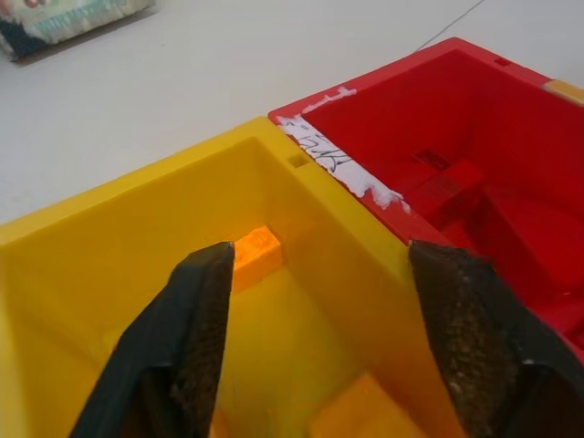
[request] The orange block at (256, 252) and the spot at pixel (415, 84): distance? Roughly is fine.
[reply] approximately 11 centimetres
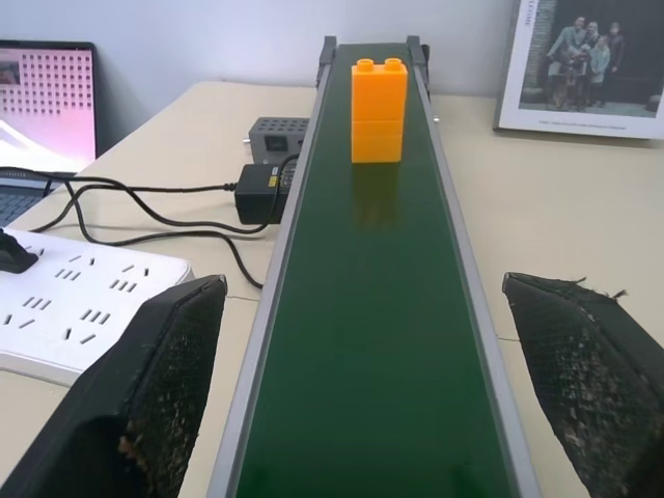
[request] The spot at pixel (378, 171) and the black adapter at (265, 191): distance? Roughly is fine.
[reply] approximately 10 centimetres
